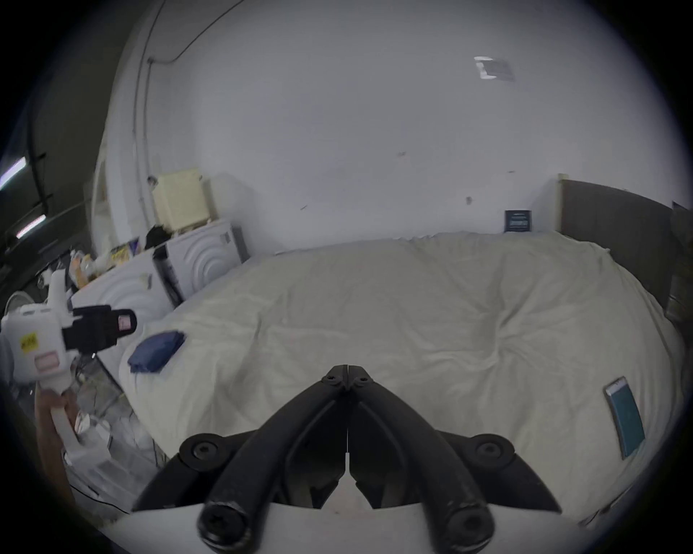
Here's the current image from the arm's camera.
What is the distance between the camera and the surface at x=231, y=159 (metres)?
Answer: Looks like 1.222 metres.
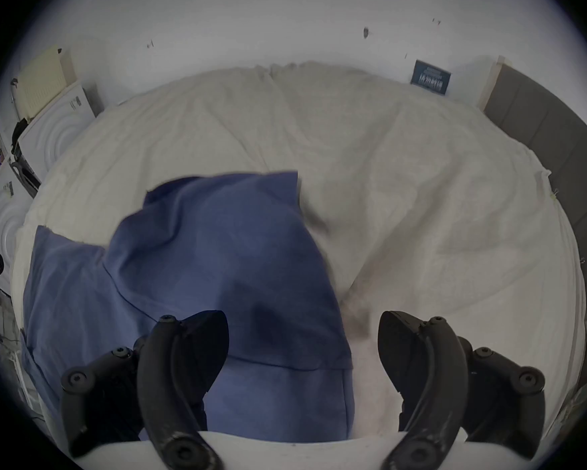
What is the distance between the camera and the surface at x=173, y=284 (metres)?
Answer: Looks like 0.180 metres.
